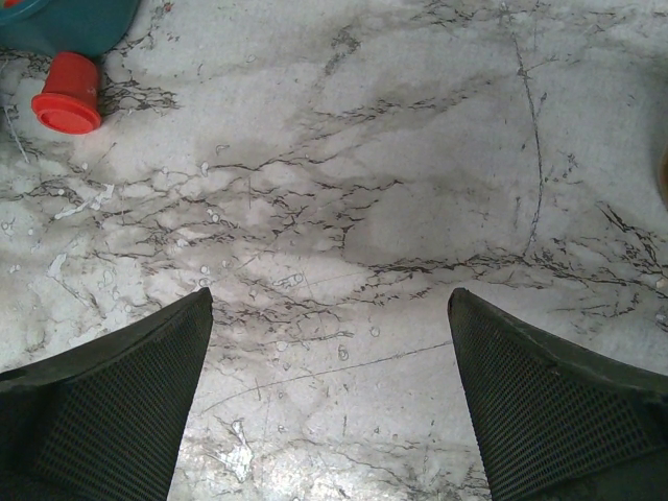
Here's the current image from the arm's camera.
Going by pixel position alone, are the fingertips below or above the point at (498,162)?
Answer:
The fingertips appear below the point at (498,162) in the image.
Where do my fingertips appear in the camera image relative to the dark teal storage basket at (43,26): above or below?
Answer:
In the camera image, the fingertips are below the dark teal storage basket at (43,26).
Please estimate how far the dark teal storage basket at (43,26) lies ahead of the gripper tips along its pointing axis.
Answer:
I'd say 160 mm.
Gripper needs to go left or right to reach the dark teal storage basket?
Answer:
For the dark teal storage basket, it's left.
